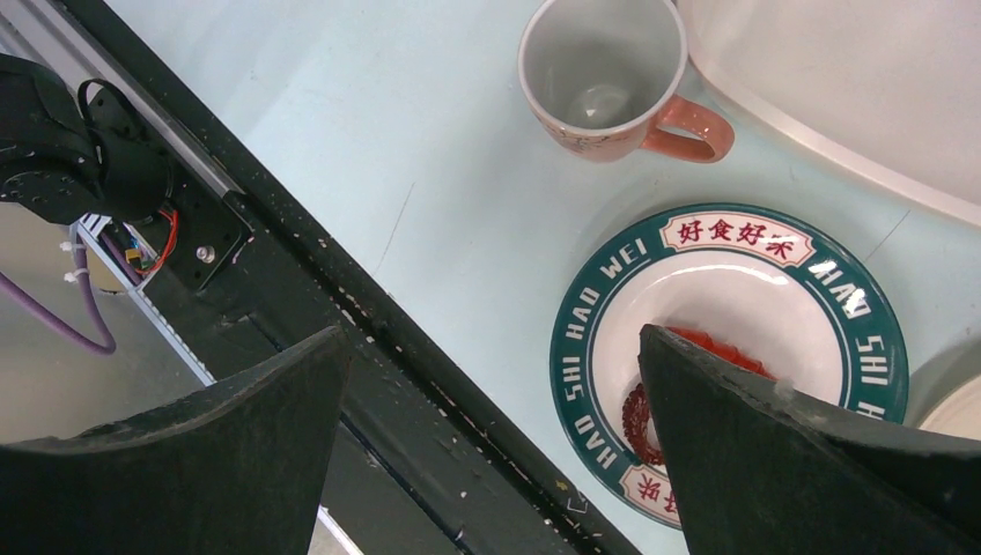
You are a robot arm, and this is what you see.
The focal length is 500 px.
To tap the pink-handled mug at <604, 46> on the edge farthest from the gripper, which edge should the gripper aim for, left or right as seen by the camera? Right
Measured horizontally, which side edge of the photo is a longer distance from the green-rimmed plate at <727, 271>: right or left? Left
